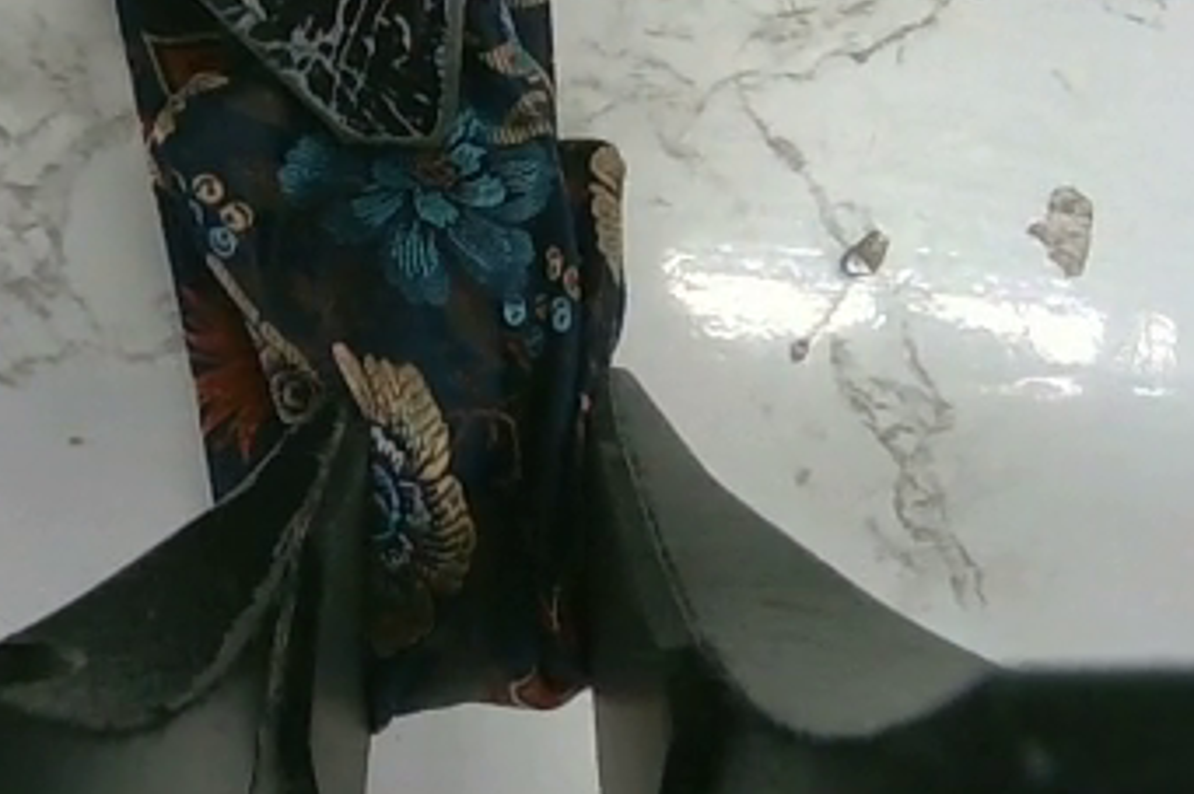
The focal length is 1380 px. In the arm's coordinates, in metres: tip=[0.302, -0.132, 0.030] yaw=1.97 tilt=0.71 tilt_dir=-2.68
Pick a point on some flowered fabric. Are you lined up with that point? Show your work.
Flowered fabric: at (428, 288)
Going straight down, the gripper lands at: (484, 404)
Offset right in the picture ≈ -0.004 m
Offset up in the picture ≈ 0.016 m
Picture right, in the arm's axes = (cos(yaw), sin(yaw)) = (cos(1.97), sin(1.97)) = (-0.389, 0.921)
Picture up, in the arm's axes = (-sin(yaw), cos(yaw)) = (-0.921, -0.389)
Move = offset right × picture right + offset up × picture up = -0.004 × (-0.389, 0.921) + 0.016 × (-0.921, -0.389) = (-0.013, -0.010) m
Goal = tip + move = (0.302, -0.132) + (-0.013, -0.010) = (0.289, -0.142) m
Length of the move = √((-0.013)² + (-0.010)²) = 0.016 m
Lined up (within 0.02 m)? 0.016 < 0.02, so yes
